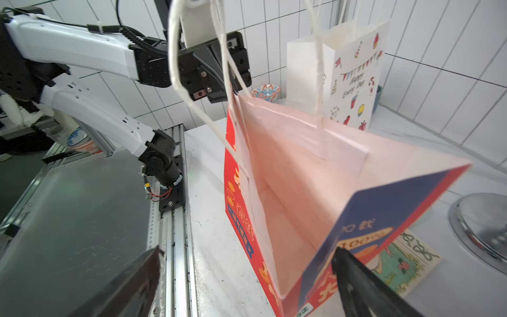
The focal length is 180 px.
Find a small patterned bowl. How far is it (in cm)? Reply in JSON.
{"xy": [266, 91], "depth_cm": 74.2}
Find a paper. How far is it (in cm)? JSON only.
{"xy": [407, 260], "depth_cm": 31.2}
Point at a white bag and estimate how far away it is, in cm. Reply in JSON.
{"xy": [352, 44], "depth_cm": 33.4}
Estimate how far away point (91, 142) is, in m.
0.686
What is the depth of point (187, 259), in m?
0.389
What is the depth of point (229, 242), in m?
0.390
